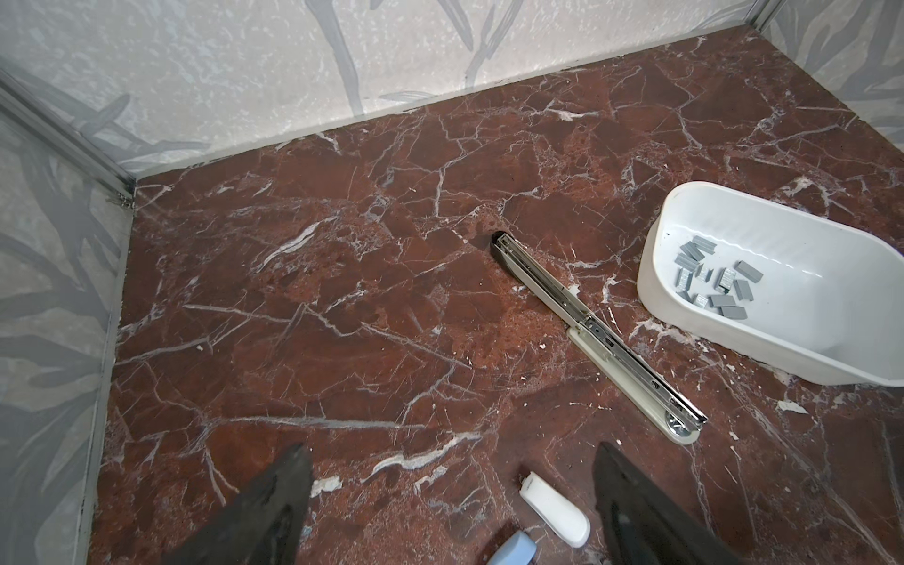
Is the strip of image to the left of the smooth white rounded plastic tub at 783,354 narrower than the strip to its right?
No.

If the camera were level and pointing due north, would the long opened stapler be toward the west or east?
East.

